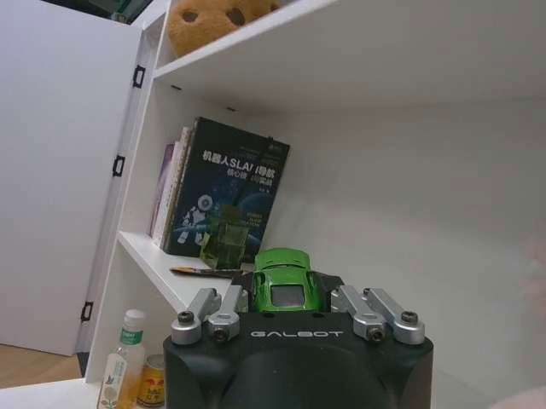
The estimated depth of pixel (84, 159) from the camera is 196 cm.
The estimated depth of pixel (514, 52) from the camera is 28 cm.
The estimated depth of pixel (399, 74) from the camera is 38 cm.
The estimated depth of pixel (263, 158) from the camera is 66 cm.
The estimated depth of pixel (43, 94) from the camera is 187 cm.
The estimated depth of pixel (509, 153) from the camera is 37 cm.
